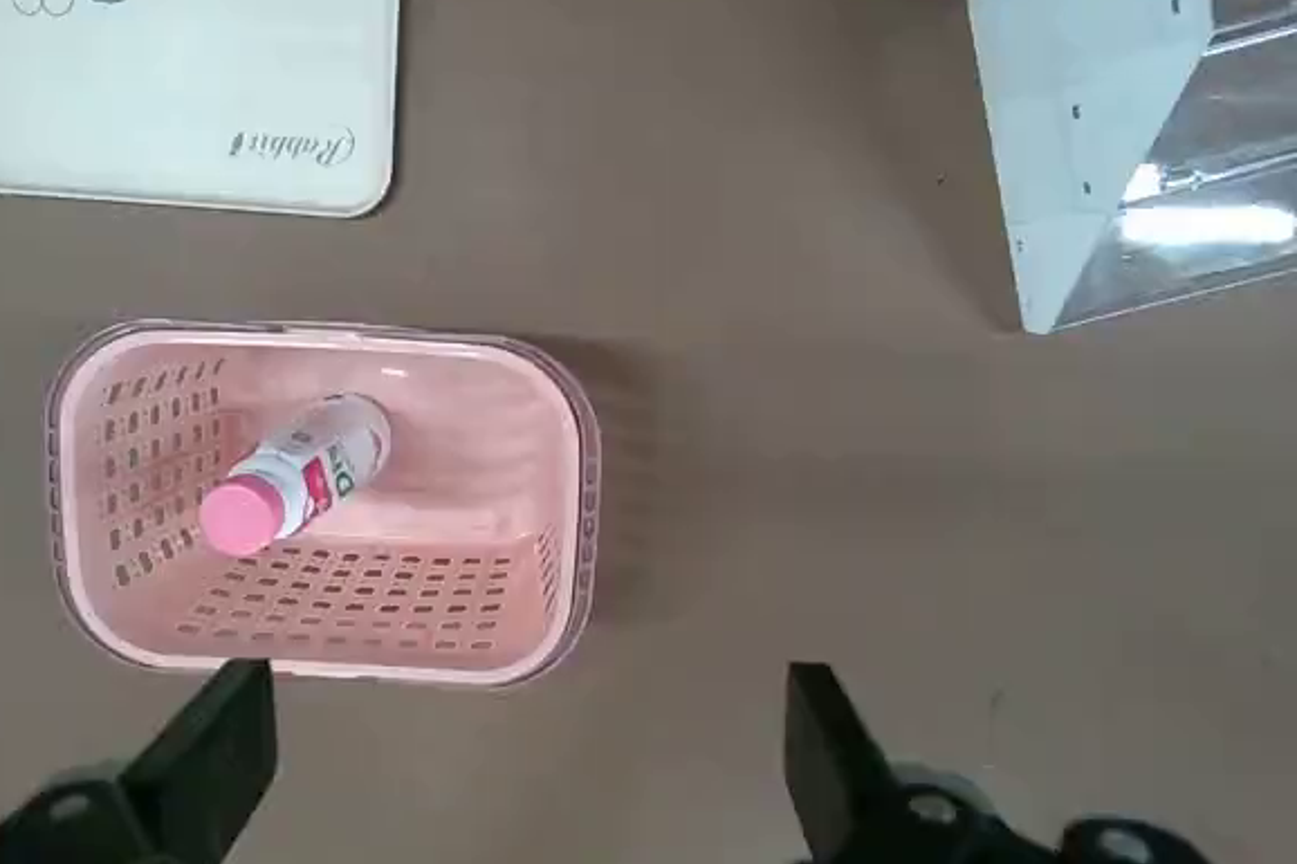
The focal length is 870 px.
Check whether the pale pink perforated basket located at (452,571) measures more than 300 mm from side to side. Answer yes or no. No
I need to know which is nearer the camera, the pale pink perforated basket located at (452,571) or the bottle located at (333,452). The bottle
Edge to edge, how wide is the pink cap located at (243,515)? 4.0 cm
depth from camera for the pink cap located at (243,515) 43.6 cm
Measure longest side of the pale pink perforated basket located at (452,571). 29.7 cm
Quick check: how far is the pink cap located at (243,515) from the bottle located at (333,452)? 8.7 cm
